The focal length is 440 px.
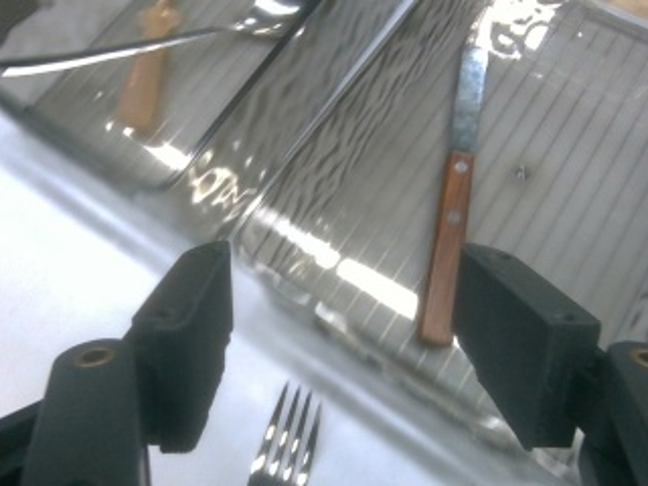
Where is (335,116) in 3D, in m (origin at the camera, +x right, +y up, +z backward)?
(0.004, 0.047, -0.164)

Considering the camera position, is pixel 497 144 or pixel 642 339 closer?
pixel 642 339

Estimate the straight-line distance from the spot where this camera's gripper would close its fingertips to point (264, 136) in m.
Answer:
0.106

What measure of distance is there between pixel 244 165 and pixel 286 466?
0.135 m

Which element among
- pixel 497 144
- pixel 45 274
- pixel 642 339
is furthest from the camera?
pixel 497 144

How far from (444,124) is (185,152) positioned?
0.144 metres

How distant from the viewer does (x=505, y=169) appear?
0.779ft

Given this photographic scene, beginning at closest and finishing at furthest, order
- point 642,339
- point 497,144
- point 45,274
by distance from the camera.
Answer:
point 642,339, point 45,274, point 497,144

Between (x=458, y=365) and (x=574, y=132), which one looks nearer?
(x=458, y=365)

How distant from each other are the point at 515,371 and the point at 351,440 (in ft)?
0.450

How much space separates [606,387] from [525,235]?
17.3 cm

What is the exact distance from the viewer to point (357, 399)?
20.1cm

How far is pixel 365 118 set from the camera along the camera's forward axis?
199 millimetres

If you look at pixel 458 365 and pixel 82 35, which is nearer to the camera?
pixel 458 365

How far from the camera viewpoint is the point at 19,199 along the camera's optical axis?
0.235m

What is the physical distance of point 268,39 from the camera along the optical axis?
264 millimetres

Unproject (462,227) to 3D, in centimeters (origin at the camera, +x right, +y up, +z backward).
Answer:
(6.7, 0.7, -21.7)

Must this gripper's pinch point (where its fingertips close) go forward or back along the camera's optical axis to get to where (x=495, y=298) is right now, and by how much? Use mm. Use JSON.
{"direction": "back", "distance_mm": 28}

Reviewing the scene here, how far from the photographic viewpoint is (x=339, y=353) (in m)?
0.207

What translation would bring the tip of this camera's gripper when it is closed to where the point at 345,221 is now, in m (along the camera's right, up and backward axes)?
(0.007, 0.017, -0.113)

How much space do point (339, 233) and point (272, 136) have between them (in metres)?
0.058

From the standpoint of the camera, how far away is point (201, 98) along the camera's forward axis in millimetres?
252

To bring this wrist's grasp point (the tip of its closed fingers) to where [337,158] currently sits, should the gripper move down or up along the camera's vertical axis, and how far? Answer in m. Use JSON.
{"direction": "up", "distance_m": 0.044}

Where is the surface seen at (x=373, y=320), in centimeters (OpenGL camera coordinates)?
(2.3, -3.7, -21.1)

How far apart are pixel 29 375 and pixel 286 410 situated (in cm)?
12.6

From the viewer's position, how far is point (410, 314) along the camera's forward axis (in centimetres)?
21.2

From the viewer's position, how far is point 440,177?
0.770ft
